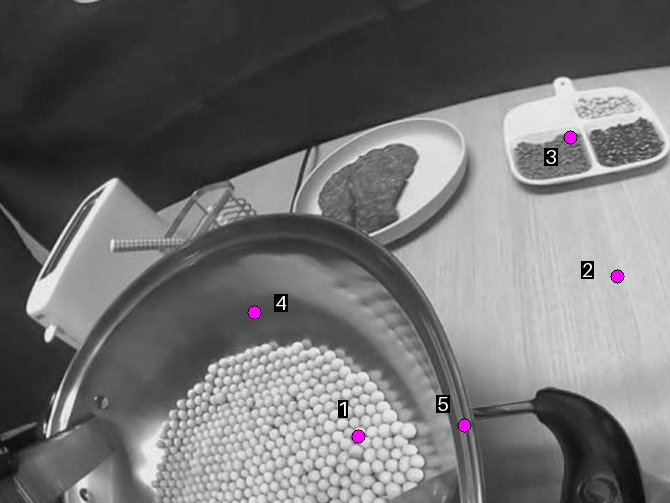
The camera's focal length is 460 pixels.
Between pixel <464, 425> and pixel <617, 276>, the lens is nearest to pixel <464, 425>.
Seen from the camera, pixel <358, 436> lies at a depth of 19 centimetres.
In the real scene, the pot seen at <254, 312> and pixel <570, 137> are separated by 35 centimetres, point to point.
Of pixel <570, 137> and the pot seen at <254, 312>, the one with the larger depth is pixel <570, 137>.
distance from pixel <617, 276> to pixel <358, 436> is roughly 23 centimetres
